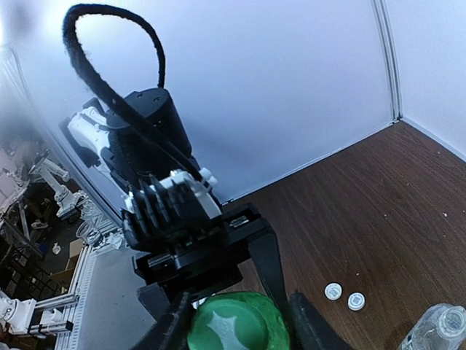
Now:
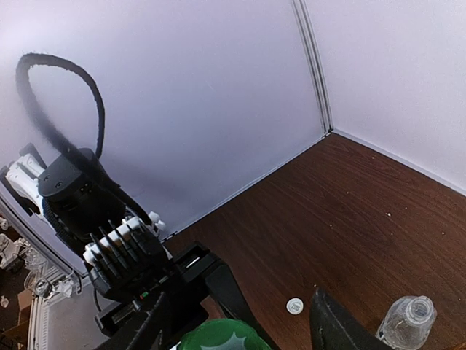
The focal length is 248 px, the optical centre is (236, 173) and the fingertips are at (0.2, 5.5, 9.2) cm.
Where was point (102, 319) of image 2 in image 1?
[138, 260]
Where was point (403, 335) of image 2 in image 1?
[431, 344]
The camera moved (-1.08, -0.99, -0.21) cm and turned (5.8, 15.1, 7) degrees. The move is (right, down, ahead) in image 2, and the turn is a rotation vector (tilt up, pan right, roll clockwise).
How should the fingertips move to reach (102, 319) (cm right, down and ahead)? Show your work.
Same point in image 1: (138, 260)
Lens distortion: too large to triangulate
Depth ~ 13.0 cm
Right of the camera ~ -9.1 cm
Down from the camera ~ 9.8 cm
Offset = (right, down, depth) - fingertips = (-9.1, 9.8, 13.0) - (0.2, 5.5, 9.2) = (-9.3, 4.3, 3.8) cm
Is that point where the fingertips would close? no
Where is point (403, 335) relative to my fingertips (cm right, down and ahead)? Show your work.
Same point in image 1: (431, 344)
Lens distortion: too large to triangulate
Depth ~ 19.3 cm
Right of the camera ~ 18.9 cm
Down from the camera ~ 18.3 cm
Offset = (right, down, depth) - fingertips = (18.9, 18.3, 19.3) - (0.2, 5.5, 9.2) = (18.7, 12.8, 10.1) cm
Is that point where the fingertips would close? no
